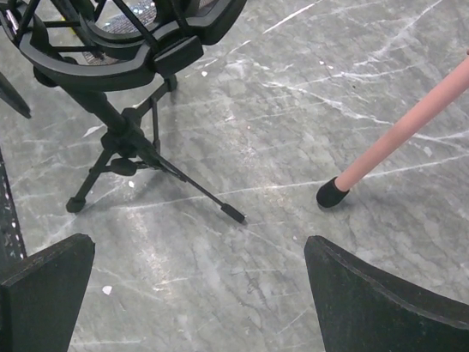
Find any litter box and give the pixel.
This photo doesn't show any litter box.
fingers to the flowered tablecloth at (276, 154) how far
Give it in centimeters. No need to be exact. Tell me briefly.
I can't find the flowered tablecloth in this picture.
